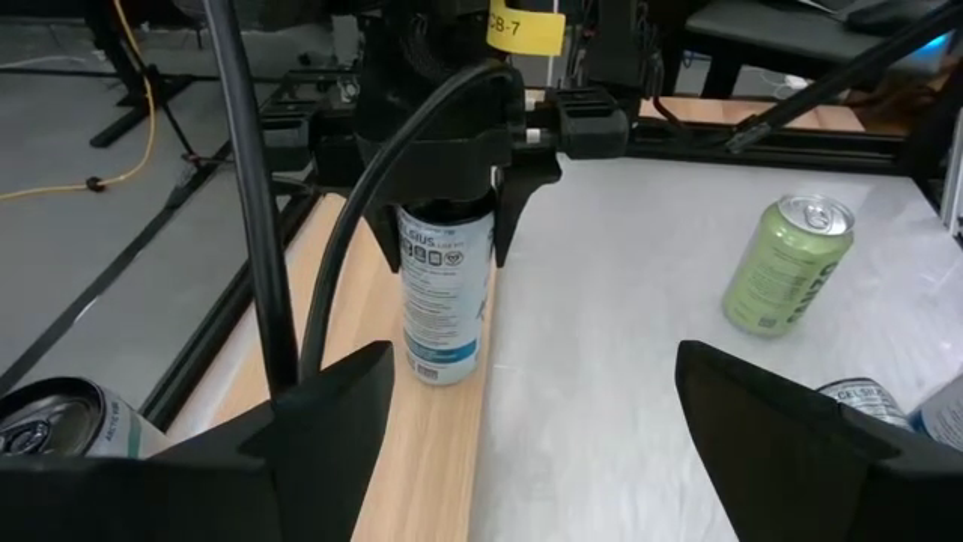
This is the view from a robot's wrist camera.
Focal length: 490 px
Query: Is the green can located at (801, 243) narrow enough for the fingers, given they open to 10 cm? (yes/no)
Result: Yes.
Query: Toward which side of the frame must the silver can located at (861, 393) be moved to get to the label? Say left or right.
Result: left
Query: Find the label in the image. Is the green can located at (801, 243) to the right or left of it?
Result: right
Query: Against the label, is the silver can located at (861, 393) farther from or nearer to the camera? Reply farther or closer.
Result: farther
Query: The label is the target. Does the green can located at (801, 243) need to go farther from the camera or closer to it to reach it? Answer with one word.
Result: closer
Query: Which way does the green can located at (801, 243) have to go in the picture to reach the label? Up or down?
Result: up
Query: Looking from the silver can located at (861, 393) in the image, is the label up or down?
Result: up
